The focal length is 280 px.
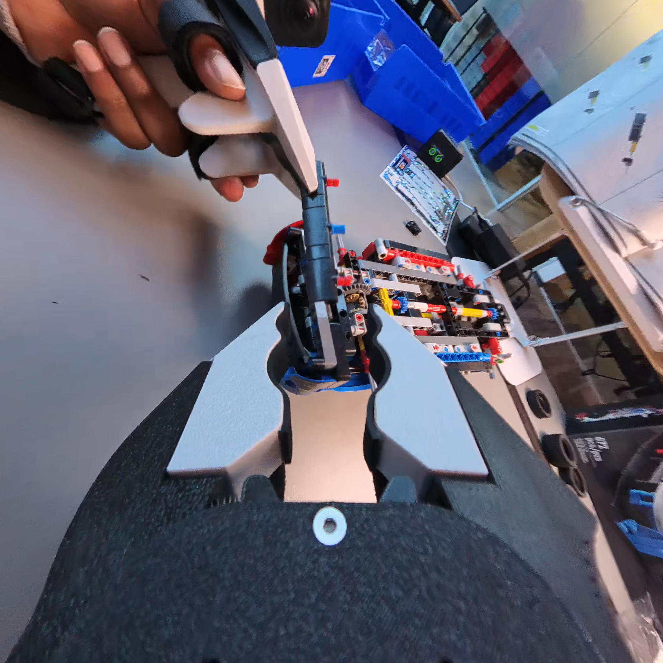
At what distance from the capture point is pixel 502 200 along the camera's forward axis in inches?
153.75

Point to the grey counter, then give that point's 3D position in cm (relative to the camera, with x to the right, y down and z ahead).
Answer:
(107, 287), at (-13.6, -2.7, 16.9)

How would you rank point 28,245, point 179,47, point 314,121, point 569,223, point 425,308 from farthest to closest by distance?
point 314,121
point 569,223
point 425,308
point 28,245
point 179,47

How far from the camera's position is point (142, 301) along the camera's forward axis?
176mm

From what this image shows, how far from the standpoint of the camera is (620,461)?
1.301 ft

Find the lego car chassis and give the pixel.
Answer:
(423,305)

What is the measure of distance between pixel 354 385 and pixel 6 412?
173 mm

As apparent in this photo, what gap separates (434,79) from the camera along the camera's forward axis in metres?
0.49

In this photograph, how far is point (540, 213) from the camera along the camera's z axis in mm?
4892

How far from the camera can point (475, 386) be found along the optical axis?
0.36 meters

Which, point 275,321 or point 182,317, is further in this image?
point 182,317

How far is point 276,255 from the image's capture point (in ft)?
0.62

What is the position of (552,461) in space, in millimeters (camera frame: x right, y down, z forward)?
(306, 180, 386)

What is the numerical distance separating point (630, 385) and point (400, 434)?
70.61 inches

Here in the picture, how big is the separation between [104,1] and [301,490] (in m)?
0.29

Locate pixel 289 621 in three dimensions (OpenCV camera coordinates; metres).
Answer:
(-0.006, 0.041, 0.040)

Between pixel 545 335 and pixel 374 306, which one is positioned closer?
pixel 374 306

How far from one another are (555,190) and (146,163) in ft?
1.50

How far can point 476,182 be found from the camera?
3540mm
